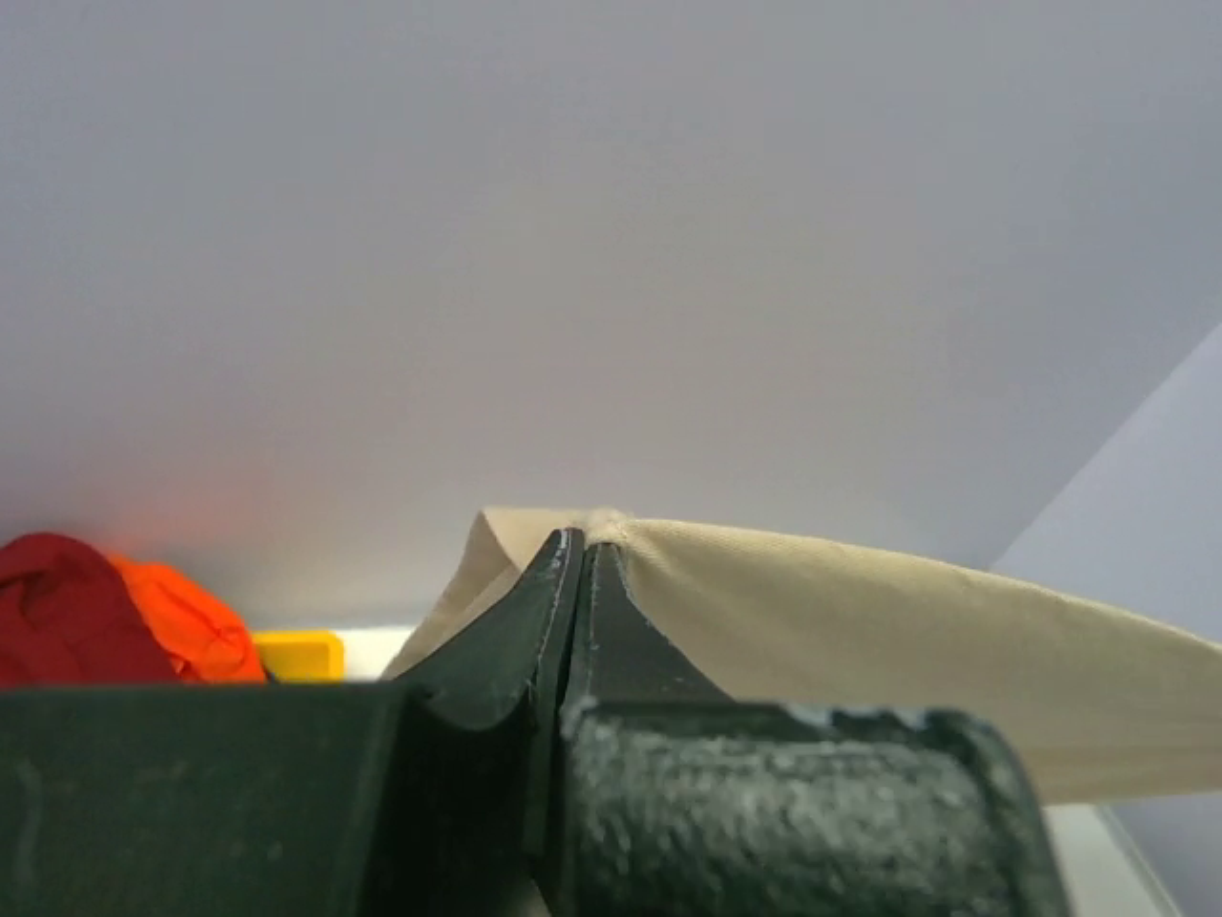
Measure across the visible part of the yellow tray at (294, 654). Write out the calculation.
True size ≈ 6.8 cm
Edges: (260, 656), (342, 656)
Size in pixels = 342 - 260 = 82 px
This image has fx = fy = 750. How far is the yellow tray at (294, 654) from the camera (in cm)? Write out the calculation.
Distance from the camera = focal length · true size / size in pixels = 750 · 6.8 / 82 = 62.2 cm
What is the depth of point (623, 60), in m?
0.408
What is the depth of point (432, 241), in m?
0.452
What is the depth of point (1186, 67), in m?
0.517
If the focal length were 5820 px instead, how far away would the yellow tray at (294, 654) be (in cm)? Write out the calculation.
Distance from the camera = focal length · true size / size in pixels = 5820 · 6.8 / 82 = 482.6 cm
